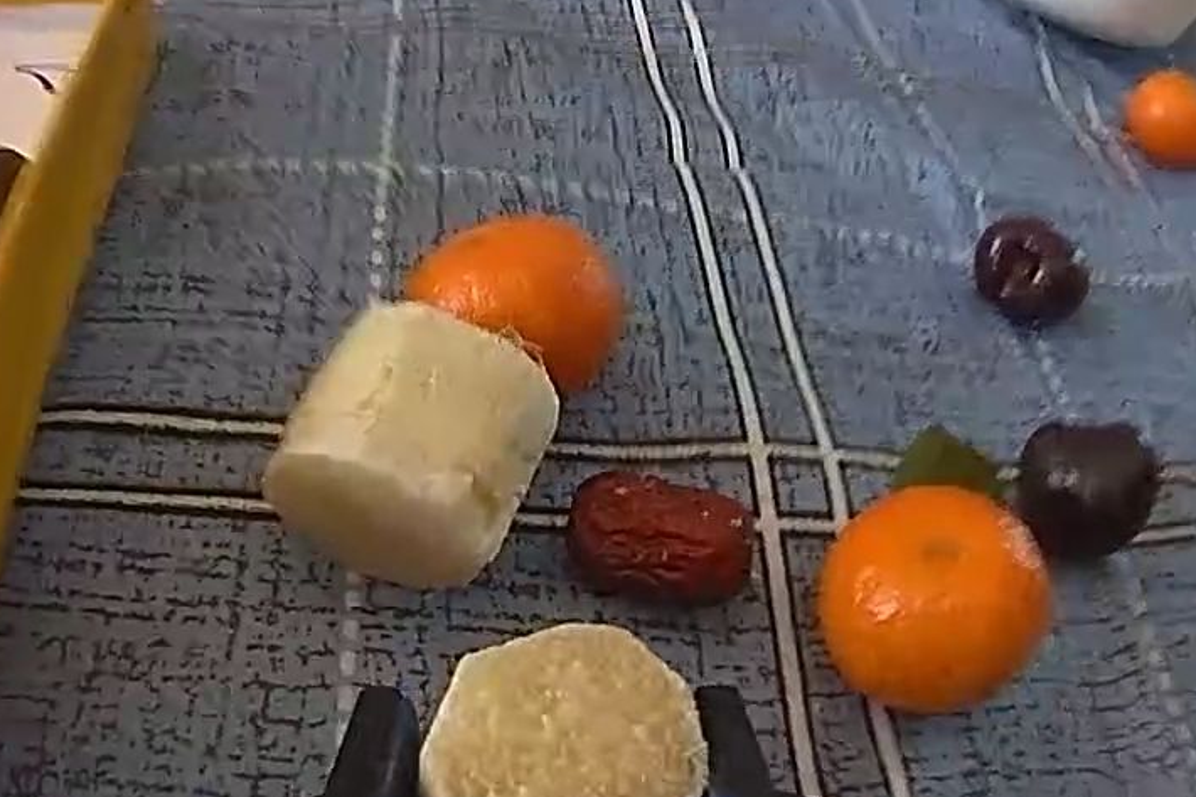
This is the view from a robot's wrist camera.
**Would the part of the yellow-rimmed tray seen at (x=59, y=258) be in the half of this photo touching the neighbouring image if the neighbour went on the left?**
Yes.

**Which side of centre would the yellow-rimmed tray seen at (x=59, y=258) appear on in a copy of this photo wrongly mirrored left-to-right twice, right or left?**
Left.

